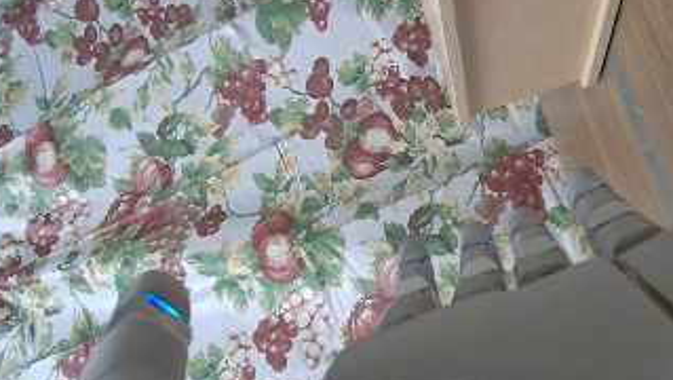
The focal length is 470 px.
At what distance from the camera does point (243,210) appear? A rough figure will do. Reply in plain English.
Answer: The depth of point (243,210) is 66 cm.
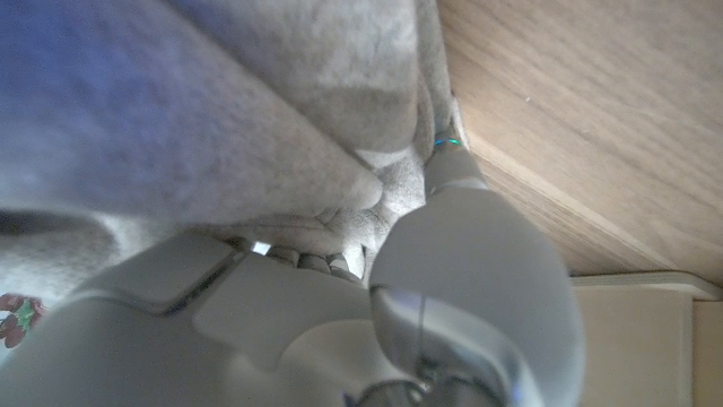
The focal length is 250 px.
At what distance from the camera does point (611,304) appear? A rough figure will do. Reply in plain English.
Answer: The depth of point (611,304) is 21 cm.
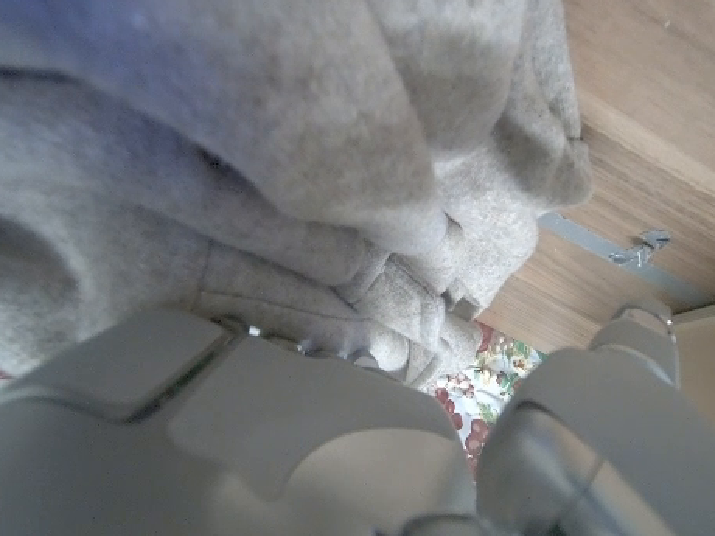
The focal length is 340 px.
At what distance from the camera does point (659,59) appear? A rough figure will do. Reply in plain English.
Answer: The depth of point (659,59) is 11 cm.
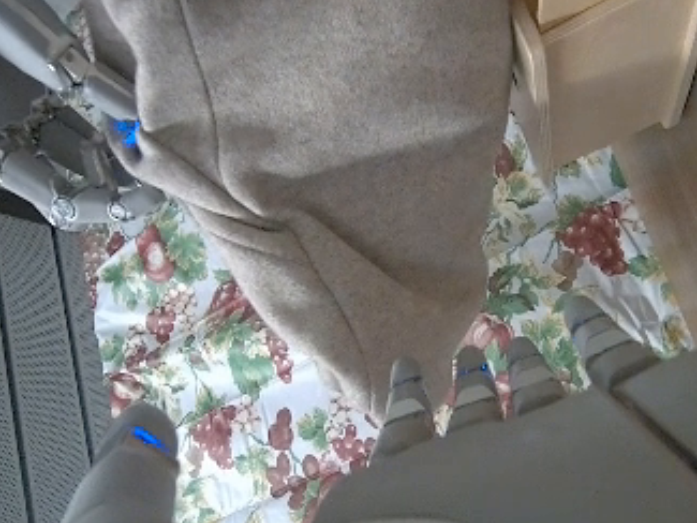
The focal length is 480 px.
At what distance from the camera does point (82,421) appear? A rough figure will do. Reply in plain English.
Answer: The depth of point (82,421) is 158 cm.
